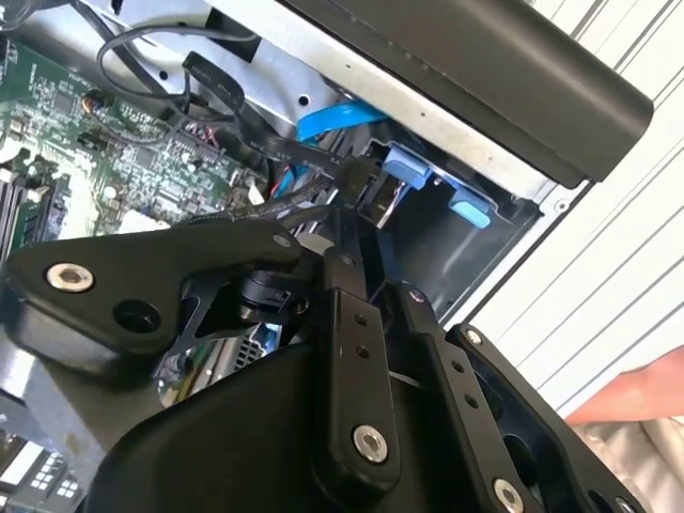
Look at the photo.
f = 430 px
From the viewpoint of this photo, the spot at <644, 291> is 0.358 m away.
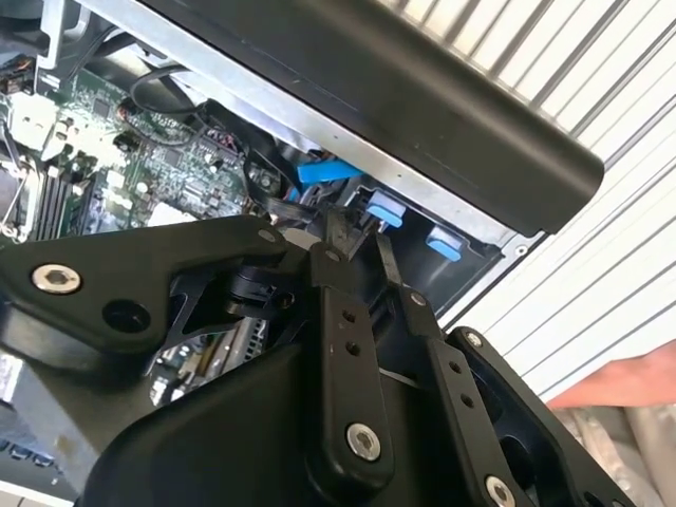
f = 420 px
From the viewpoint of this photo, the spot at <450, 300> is 0.203 m away.
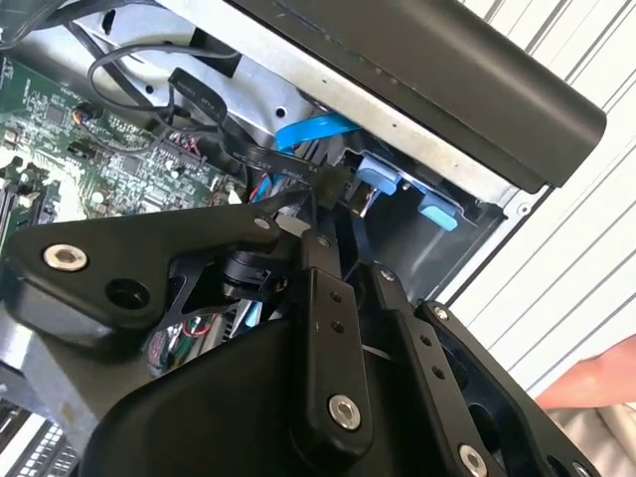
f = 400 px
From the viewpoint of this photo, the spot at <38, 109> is 0.279 m away.
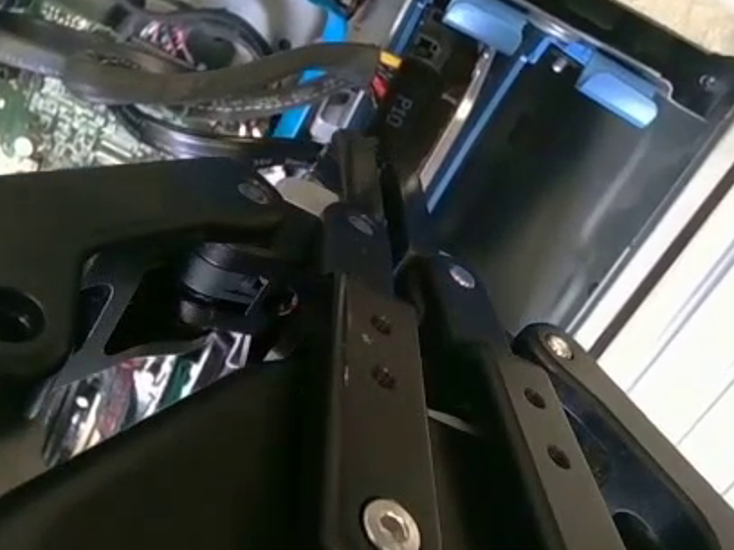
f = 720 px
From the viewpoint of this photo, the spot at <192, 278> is 0.105 m away.
